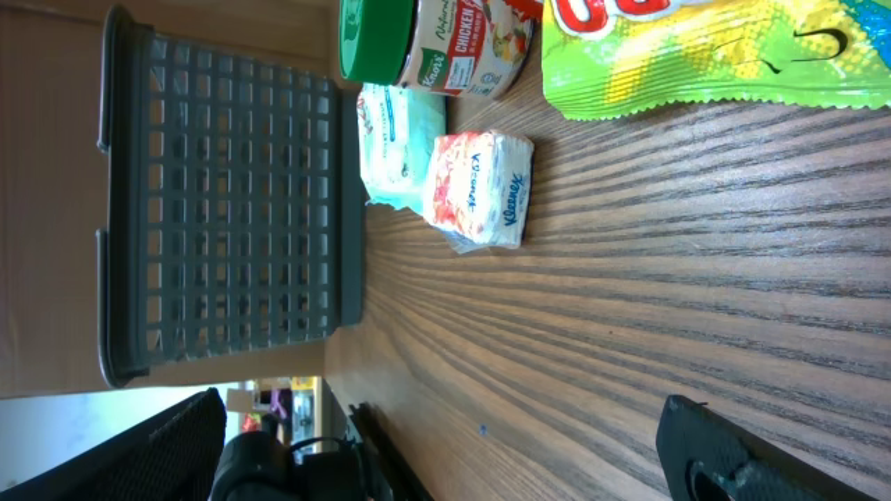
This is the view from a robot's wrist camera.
which way to nudge the arm for the teal plastic packet at pixel column 400, row 112, left or right
Left, that's it.
Tell me whether the teal plastic packet at pixel column 400, row 112 is above or below the gripper axis in the wrist view, and how far. [cm]
Shift 2.8 cm up to line up.
How much more forward travel do the fingers need to be level with the teal plastic packet at pixel column 400, row 112, in cm?
About 25.0 cm.
